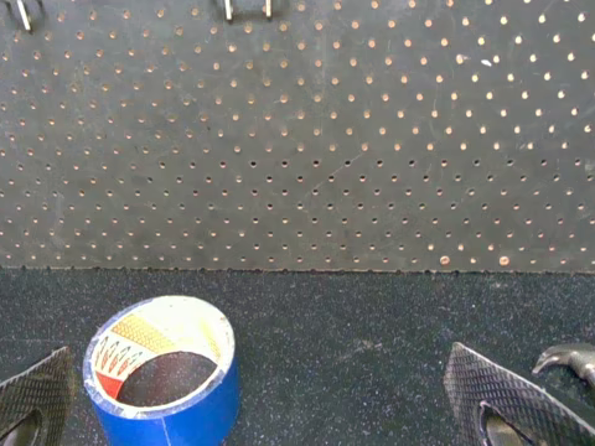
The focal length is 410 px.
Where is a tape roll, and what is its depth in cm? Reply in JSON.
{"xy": [159, 359], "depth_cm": 29.4}
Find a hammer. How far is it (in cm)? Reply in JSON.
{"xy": [589, 359], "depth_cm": 26.7}
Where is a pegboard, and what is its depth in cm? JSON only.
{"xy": [413, 135], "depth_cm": 31.6}
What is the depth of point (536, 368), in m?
0.273
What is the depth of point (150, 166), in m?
0.345
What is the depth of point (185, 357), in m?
0.295
